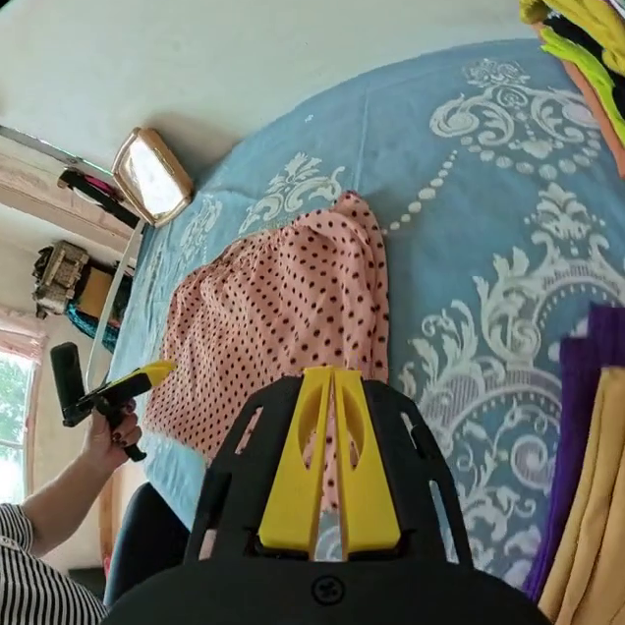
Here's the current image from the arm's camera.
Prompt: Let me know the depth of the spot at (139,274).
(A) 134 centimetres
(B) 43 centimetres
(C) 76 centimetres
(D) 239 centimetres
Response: A

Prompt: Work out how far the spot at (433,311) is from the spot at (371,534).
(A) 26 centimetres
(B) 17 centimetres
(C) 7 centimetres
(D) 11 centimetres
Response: A

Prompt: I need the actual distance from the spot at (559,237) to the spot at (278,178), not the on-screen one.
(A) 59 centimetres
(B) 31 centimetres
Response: A

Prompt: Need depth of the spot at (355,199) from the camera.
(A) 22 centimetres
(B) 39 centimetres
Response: B

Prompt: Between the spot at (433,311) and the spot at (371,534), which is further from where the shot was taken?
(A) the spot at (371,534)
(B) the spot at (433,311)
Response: B

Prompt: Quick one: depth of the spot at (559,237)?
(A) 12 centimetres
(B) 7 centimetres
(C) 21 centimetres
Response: C

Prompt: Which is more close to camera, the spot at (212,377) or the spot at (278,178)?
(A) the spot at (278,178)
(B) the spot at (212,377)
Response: B

